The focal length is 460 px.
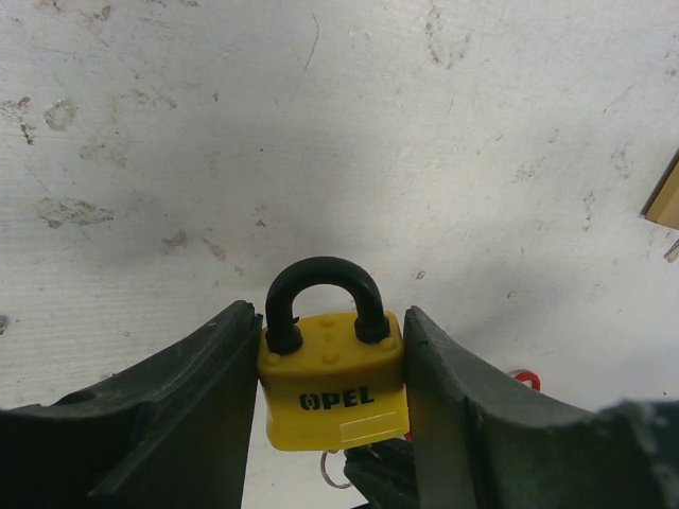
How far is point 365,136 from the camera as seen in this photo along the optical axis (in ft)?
0.615

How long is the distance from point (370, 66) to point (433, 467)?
0.142 metres

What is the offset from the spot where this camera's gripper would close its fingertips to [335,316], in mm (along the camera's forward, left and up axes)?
(-7, -2, 0)

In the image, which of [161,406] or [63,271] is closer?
[161,406]

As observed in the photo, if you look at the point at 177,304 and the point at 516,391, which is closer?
the point at 516,391

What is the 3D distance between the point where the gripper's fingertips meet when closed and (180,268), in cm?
6.8

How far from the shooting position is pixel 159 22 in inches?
5.47

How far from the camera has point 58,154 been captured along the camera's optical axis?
144 millimetres

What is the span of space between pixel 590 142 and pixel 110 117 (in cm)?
23.3

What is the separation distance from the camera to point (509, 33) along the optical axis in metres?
0.193

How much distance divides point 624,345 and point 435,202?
0.930 ft

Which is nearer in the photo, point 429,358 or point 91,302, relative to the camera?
point 429,358

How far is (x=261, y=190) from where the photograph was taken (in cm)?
17.9

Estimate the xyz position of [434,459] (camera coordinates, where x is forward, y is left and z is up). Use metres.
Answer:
(0.085, -0.018, -0.038)

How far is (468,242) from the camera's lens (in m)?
0.244

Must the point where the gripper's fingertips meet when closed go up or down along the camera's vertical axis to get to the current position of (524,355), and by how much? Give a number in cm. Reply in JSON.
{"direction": "down", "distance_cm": 5.4}

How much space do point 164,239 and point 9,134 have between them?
2.25 inches

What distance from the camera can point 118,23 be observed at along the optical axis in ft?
0.442

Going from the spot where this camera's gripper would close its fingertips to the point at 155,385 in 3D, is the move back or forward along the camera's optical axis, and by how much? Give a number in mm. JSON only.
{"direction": "back", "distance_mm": 69}

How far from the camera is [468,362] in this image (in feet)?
0.309

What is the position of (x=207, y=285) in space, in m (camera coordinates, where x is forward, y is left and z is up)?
(0.189, 0.054, -0.013)

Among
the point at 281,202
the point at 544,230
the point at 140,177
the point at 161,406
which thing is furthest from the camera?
the point at 544,230

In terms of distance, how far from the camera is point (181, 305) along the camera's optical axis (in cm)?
18.9

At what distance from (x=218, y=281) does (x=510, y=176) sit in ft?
0.502

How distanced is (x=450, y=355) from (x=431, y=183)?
13.0 centimetres

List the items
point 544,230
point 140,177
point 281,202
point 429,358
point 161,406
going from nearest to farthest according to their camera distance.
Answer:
point 161,406, point 429,358, point 140,177, point 281,202, point 544,230

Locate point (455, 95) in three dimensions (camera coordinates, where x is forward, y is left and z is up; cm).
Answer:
(19.6, -5.0, 6.8)
